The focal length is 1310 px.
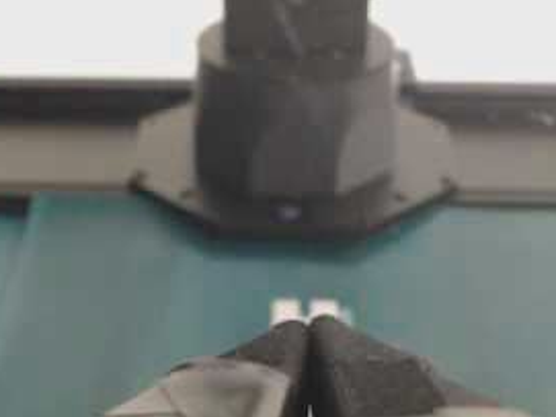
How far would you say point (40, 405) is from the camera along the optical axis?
0.65m

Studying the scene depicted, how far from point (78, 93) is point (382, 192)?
27.2cm

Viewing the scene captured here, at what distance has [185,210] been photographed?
81.9 centimetres

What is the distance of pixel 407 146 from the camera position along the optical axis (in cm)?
90.4

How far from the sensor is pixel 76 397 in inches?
25.74

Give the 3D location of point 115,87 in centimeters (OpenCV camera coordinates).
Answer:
(-12.1, -9.1, 99.0)

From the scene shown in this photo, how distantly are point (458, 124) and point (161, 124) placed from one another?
22.8 centimetres

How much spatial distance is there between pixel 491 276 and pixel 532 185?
146mm

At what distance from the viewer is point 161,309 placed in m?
0.73

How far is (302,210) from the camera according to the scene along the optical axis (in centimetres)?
81.5

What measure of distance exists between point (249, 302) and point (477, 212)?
185 millimetres

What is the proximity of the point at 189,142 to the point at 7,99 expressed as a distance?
0.549 ft

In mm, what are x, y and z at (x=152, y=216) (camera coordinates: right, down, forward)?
(-79, 5, 827)

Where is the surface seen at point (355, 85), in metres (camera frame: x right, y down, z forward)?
(0.048, -0.075, 0.803)

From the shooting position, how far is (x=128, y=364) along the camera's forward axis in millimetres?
679

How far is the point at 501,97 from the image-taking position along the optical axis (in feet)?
3.28

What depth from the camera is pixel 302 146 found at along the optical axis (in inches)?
31.99

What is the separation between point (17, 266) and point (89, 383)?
0.441ft
